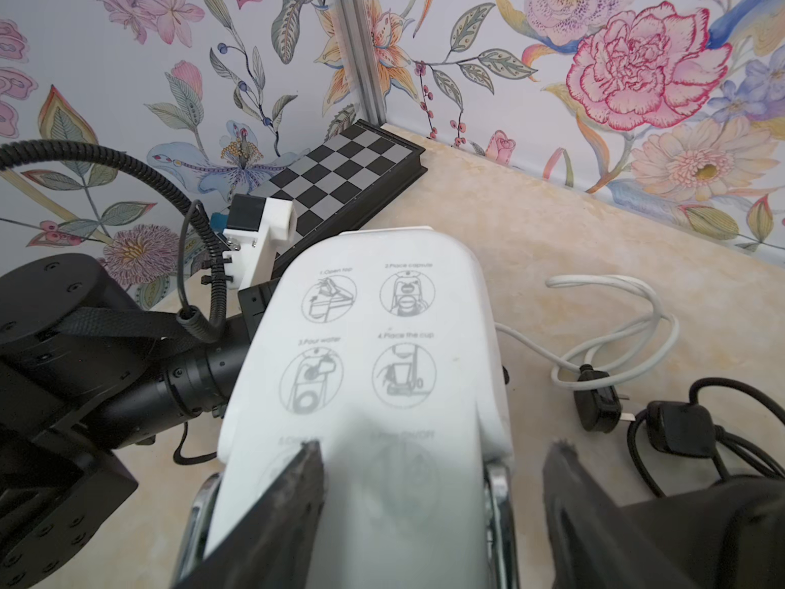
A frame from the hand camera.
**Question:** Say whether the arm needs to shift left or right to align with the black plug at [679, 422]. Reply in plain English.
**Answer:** Relative to my fingers, the black plug at [679, 422] is on my right.

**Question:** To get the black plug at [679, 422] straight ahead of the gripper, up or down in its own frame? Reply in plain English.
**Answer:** For pointing at the black plug at [679, 422], the required vertical shift in the gripper frame is down.

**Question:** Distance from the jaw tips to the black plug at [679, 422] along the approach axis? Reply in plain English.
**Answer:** The forward offset of the black plug at [679, 422] from the gripper's fingertips along the gripper's axis is 13.8 centimetres.

